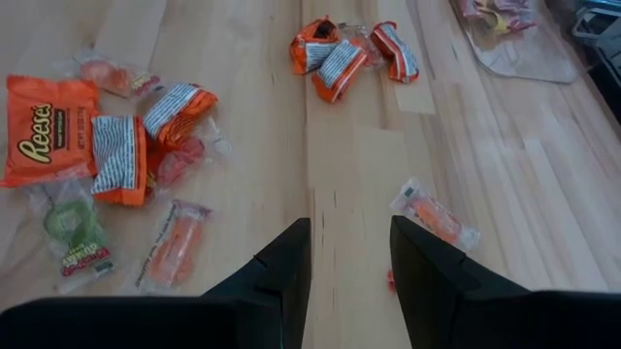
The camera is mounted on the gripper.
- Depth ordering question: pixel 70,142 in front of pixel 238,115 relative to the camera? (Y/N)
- Y
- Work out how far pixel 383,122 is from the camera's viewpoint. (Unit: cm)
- around 29.8 cm
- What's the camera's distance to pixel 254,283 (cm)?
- around 6.3 cm
